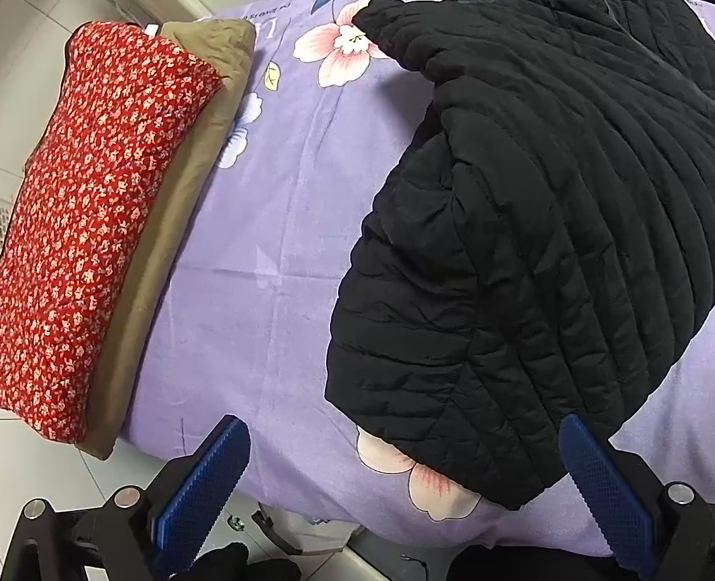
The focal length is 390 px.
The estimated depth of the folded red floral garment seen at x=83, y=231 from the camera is 36.2 centimetres.
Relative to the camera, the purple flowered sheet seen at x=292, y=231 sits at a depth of 41.3 centimetres.
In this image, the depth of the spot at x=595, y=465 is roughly 7.9 centimetres.
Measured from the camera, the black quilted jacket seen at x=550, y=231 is 14.9 centimetres away.
